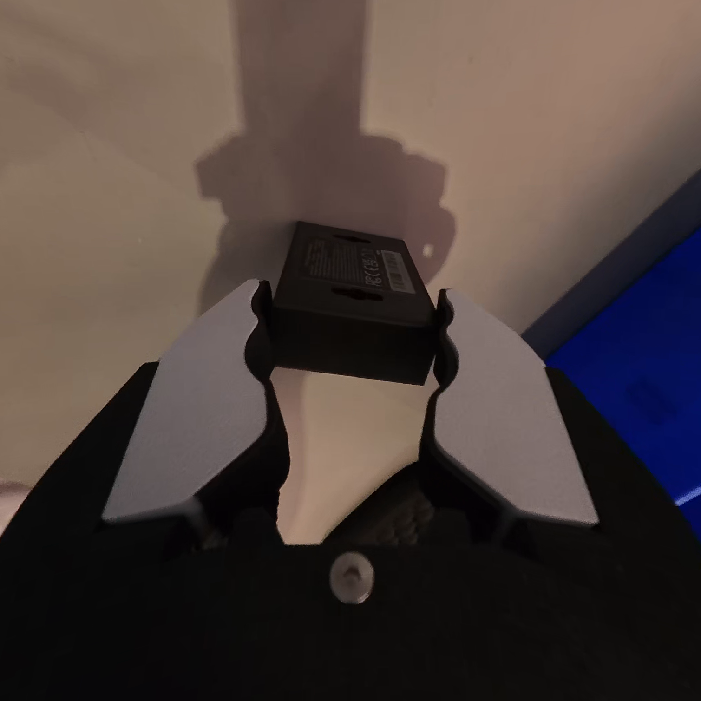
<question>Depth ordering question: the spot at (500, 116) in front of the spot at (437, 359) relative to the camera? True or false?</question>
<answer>False</answer>
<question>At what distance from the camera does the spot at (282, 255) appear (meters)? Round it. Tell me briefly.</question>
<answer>Maybe 0.18 m.</answer>
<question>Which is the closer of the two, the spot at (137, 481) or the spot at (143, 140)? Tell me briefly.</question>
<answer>Closer: the spot at (137, 481)</answer>
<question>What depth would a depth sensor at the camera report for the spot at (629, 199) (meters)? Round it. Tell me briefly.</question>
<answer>Looks like 0.17 m.</answer>
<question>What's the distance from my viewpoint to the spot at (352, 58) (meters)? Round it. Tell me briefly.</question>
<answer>Somewhere near 0.14 m.</answer>
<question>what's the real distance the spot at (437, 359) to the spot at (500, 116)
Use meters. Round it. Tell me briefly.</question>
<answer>Looks like 0.12 m.</answer>
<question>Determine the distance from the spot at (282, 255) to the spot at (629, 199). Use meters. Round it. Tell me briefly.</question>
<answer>Just about 0.17 m.</answer>
